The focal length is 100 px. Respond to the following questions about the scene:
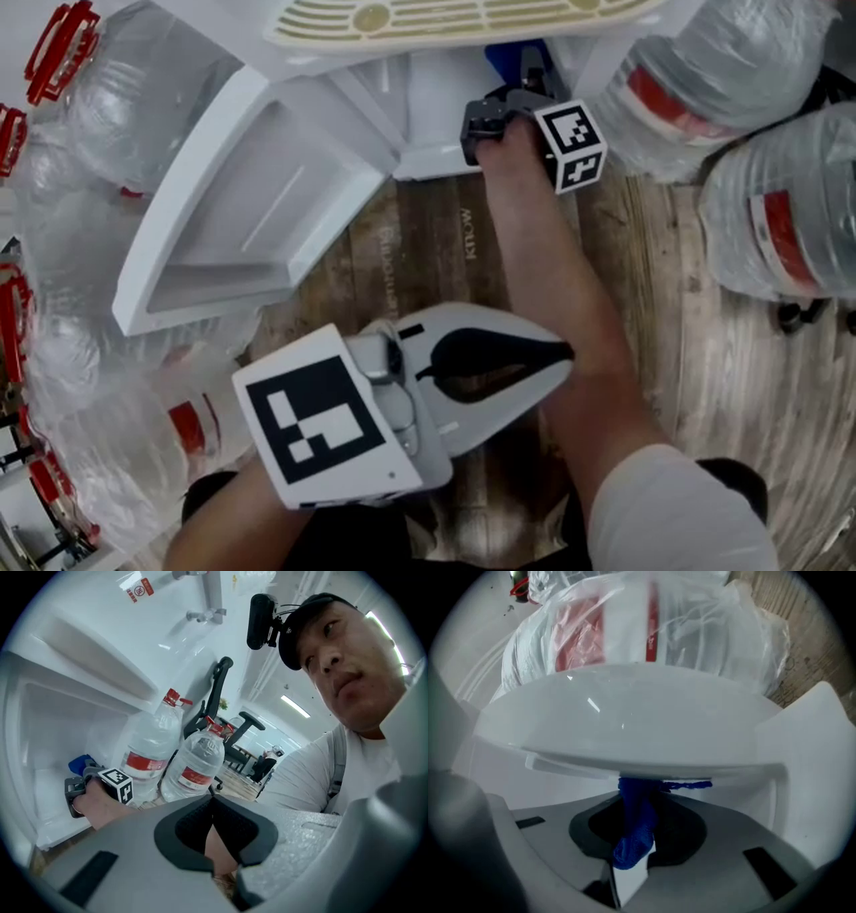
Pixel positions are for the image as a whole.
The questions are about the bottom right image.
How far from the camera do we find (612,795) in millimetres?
84

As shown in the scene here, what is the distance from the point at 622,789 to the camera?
0.295ft

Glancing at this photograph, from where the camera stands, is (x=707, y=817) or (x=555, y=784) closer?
(x=707, y=817)

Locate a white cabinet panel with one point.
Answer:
[628, 731]

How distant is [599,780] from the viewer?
17.2 centimetres

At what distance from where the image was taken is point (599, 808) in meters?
0.060

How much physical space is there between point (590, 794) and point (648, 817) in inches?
5.45

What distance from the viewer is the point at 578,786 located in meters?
0.163

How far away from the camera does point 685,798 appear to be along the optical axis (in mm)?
75

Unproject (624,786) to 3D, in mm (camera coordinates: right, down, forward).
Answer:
(-18, 45, 91)

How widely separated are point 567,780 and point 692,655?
0.258m

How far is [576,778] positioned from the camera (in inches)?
6.55

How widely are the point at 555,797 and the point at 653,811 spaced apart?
7.99 inches

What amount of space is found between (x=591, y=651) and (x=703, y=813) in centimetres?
14.8

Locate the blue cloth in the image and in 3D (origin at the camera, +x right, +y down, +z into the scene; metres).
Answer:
(637, 818), at (-0.005, 0.072, 0.078)

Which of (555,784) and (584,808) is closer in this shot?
(584,808)

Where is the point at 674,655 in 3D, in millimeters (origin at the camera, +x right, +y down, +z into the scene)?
(25, -67, 63)

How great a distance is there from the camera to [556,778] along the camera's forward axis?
0.520ft
